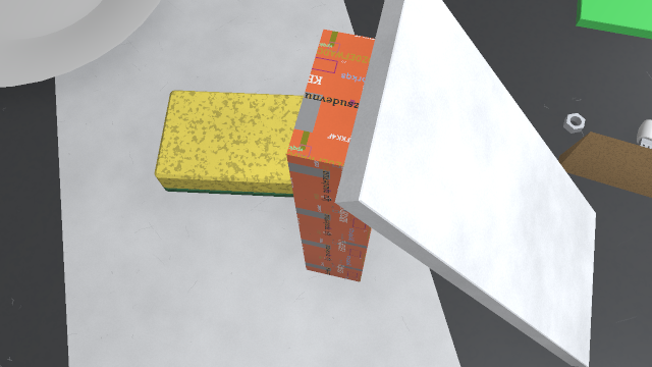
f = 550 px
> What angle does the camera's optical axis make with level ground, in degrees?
67
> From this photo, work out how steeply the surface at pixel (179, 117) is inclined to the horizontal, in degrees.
0
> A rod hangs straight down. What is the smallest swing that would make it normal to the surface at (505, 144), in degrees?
51
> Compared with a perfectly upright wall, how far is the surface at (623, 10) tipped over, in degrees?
90
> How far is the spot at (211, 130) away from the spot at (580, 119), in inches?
10.8
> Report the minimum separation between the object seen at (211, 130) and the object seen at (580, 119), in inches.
7.4
